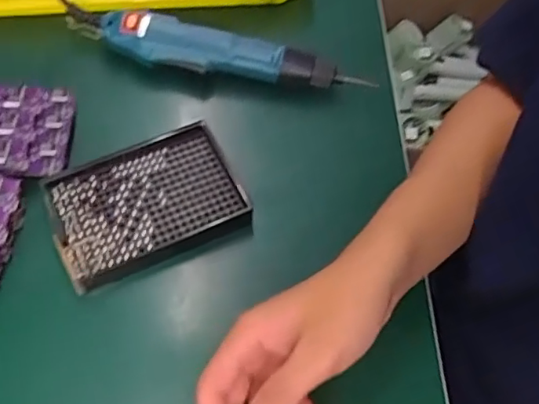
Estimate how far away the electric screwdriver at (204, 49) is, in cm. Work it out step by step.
Edge pixels: (70, 26), (336, 67)
Physical span across the view ~ 23.1 cm
Span in the image = sqrt((336 - 70)**2 + (67 - 26)**2) = 269 px
Focal length ~ 570 px
Distance = focal length * physical span / span in the image = 570 * 23.1 / 269 = 48.9 cm
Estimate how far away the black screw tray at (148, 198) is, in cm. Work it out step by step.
Edge pixels: (53, 242), (230, 169)
Physical span across the view ~ 14.4 cm
Span in the image = sqrt((230 - 53)**2 + (242 - 169)**2) = 191 px
Distance = focal length * physical span / span in the image = 570 * 14.4 / 191 = 43.0 cm
